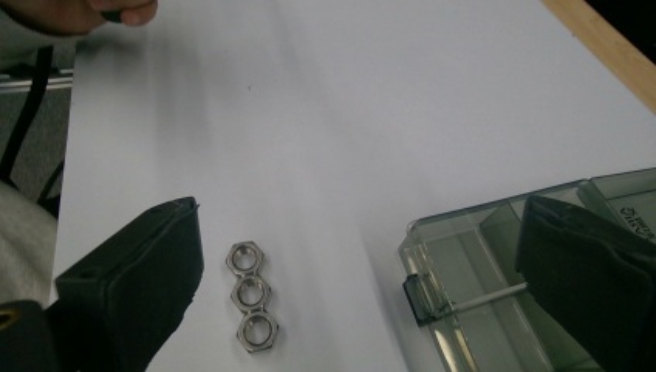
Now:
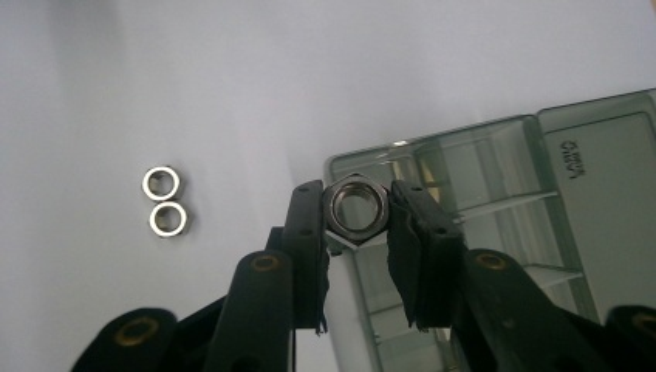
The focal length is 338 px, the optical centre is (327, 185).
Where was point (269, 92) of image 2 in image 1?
[340, 178]
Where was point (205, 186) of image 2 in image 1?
[284, 264]
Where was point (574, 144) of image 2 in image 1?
[633, 211]
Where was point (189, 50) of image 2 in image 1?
[269, 147]
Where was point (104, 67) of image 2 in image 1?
[196, 162]
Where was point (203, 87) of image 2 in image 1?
[281, 176]
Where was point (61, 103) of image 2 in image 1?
[156, 191]
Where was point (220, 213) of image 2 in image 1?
[299, 290]
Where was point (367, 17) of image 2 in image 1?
[415, 120]
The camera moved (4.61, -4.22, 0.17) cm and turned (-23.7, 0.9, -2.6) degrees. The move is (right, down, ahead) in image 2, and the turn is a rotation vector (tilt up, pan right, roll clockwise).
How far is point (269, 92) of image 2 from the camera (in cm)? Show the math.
Match in image 1: (340, 178)
Lens distortion: small
With the camera's turn undone = (340, 178) rotated by (23.7, -0.9, 2.6) degrees = (339, 29)
Disparity in x = 339 − 269 = 70 px
Pixels from centre = 339 − 327 = 12 px
Depth = (focal length × move right − pixels from centre × move ahead) / disparity = (338 × 4.61 − 12 × 0.17) / 70 = (1558.18 − 2.04) / 70 = 1556.14 / 70 = 22.2 cm
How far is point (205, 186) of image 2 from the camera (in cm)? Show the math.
Match in image 1: (284, 264)
Lens distortion: small
With the camera's turn undone = (284, 264) rotated by (23.7, -0.9, 2.6) degrees = (279, 120)
Disparity in x = 279 − 205 = 74 px
Pixels from centre = 279 − 327 = -48 px
Depth = (focal length × move right − pixels from centre × move ahead) / disparity = (338 × 4.61 − (-48) × 0.17) / 74 = (1558.18 − (-8.16)) / 74 = 1566.34 / 74 = 21.2 cm
